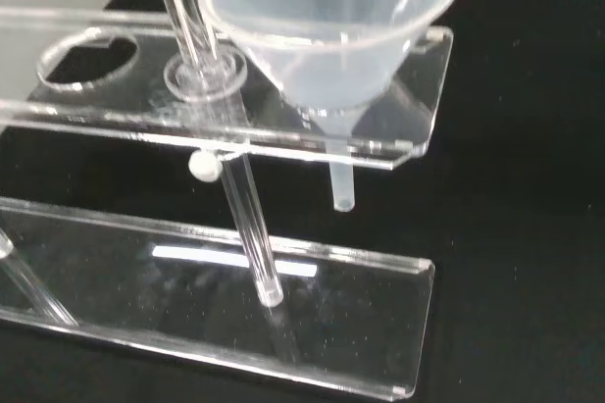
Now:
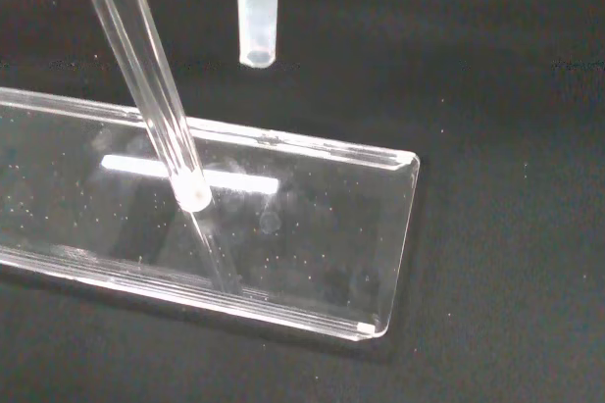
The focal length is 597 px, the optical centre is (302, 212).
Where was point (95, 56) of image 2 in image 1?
[193, 190]
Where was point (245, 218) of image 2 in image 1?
[308, 310]
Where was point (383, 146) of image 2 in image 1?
[408, 255]
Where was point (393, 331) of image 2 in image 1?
[419, 393]
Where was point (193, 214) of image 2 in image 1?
[270, 308]
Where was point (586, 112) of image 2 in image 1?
[561, 227]
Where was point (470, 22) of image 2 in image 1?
[471, 159]
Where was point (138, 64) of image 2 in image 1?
[244, 212]
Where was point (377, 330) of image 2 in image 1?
[407, 392]
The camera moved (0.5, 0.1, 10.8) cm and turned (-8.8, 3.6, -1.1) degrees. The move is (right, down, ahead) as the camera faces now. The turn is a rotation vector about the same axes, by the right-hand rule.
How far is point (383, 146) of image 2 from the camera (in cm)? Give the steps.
Match in image 1: (408, 255)
Lens distortion: small
Corrected for the turn = (408, 255) rotated by (8.8, -3.6, 1.1) degrees = (370, 165)
Parallax in y = 165 − 146 = 19 px
Pixels from centre = 165 − 212 = -47 px
Depth = (focal length × move down − pixels from centre × move ahead) / parallax = (597 × 0.1 − (-47) × 10.8) / 19 = (59.7 − (-507.6)) / 19 = 567.3 / 19 = 29.9 cm
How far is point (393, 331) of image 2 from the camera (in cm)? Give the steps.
Match in image 1: (419, 393)
Lens distortion: small
Corrected for the turn = (419, 393) rotated by (8.8, -3.6, 1.1) degrees = (375, 297)
Parallax in y = 297 − 331 = -34 px
Pixels from centre = 297 − 212 = 85 px
Depth = (focal length × move down − pixels from centre × move ahead) / parallax = (597 × 0.1 − 85 × 10.8) / (-34) = (59.7 − 918) / (-34) = -858.3 / (-34) = 25.2 cm
